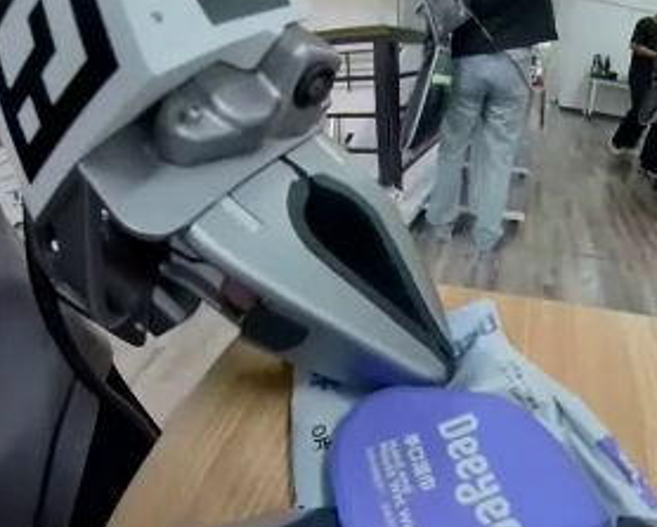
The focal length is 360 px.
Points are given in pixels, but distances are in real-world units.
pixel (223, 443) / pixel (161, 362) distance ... 159 centimetres
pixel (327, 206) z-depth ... 14 centimetres
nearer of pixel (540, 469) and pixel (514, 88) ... pixel (540, 469)
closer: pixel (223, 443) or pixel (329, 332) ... pixel (329, 332)
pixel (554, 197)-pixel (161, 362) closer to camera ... pixel (161, 362)
